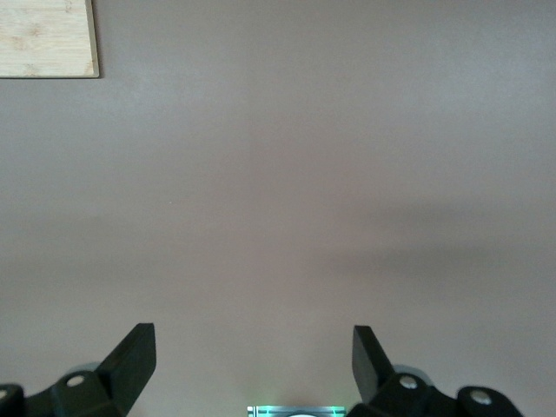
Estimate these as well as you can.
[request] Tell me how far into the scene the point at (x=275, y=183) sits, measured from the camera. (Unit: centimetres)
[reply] 56.6
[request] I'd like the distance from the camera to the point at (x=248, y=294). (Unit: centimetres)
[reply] 61.5
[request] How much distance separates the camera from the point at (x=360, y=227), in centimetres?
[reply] 58.1
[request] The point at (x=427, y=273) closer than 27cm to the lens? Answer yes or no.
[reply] no
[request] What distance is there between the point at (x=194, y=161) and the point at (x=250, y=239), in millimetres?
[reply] 164
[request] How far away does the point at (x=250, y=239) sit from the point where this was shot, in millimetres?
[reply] 590
